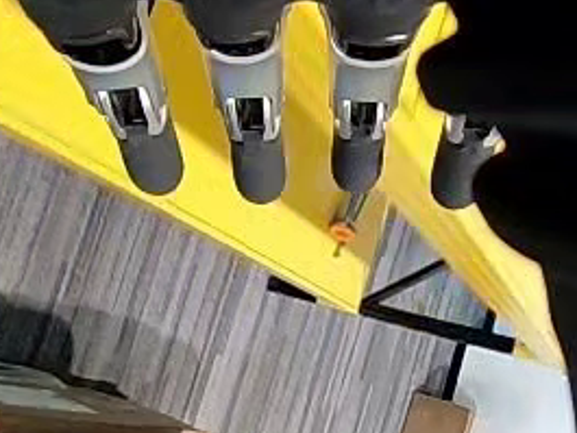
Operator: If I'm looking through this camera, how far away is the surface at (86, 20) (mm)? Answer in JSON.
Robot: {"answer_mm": 109}
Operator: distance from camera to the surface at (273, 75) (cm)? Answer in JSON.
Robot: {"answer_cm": 15.0}
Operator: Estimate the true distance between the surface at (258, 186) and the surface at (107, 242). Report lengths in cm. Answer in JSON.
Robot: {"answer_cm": 64.1}
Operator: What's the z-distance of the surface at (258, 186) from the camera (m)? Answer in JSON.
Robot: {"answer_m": 0.184}
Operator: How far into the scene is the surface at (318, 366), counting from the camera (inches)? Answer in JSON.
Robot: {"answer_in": 48.7}
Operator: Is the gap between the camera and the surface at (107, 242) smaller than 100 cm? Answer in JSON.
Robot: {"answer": true}
